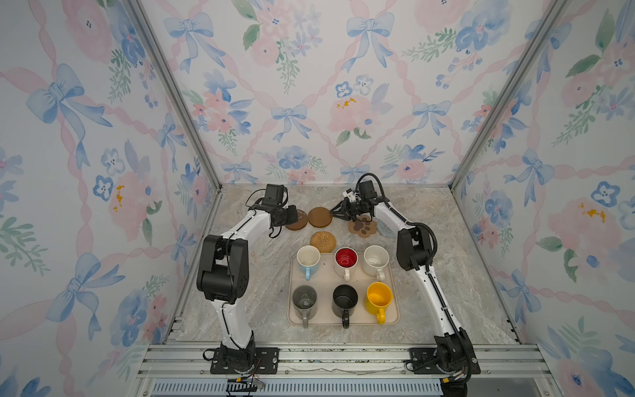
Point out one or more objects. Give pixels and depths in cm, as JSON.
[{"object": "rattan woven round coaster", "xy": [325, 242], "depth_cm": 102.2}, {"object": "yellow mug", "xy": [379, 295], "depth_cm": 85.9}, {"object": "black mug", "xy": [344, 301], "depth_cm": 86.6}, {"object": "beige serving tray", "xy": [325, 278], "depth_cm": 93.0}, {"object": "white mug", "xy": [376, 257], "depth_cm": 93.5}, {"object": "aluminium base rail", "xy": [306, 370], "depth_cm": 74.2}]
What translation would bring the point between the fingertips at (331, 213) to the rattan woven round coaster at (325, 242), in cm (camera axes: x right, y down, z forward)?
-2.8, 11.5, -8.7
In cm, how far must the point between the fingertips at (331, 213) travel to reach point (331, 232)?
9.4
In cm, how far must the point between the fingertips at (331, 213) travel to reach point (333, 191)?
15.0
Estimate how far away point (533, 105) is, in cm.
80.6
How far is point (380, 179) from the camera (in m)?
1.247
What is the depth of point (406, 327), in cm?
82.2
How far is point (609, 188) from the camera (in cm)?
58.1
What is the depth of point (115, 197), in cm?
63.5
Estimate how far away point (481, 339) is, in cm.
79.9
